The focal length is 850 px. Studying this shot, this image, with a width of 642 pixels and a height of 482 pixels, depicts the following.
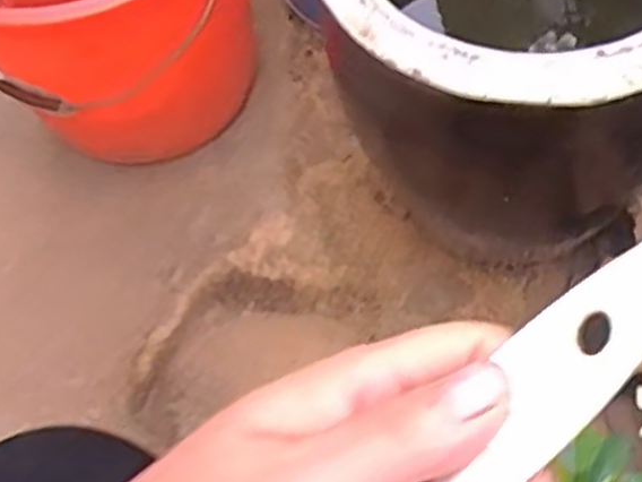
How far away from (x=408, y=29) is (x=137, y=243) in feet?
1.596

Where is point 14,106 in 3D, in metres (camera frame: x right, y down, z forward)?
(-0.333, -0.152, 1.007)

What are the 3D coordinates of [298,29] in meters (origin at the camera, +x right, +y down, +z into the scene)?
(-0.024, -0.257, 1.035)

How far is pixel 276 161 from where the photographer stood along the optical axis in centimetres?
96.6

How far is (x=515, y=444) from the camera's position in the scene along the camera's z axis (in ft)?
0.623

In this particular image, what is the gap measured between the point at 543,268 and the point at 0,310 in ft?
1.779

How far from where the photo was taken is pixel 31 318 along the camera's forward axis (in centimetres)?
91.5

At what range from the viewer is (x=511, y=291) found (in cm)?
87.2

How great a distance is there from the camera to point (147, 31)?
2.504ft

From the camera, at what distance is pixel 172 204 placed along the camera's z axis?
0.955 metres

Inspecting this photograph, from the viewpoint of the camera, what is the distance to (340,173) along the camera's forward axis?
95.4 centimetres

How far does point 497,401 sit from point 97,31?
62.9cm

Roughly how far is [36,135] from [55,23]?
307 millimetres

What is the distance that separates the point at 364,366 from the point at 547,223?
0.664 metres

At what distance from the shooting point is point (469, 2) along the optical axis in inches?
33.27

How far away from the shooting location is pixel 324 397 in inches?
8.14

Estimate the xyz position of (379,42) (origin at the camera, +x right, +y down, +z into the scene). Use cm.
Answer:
(3.9, -13.0, 55.0)
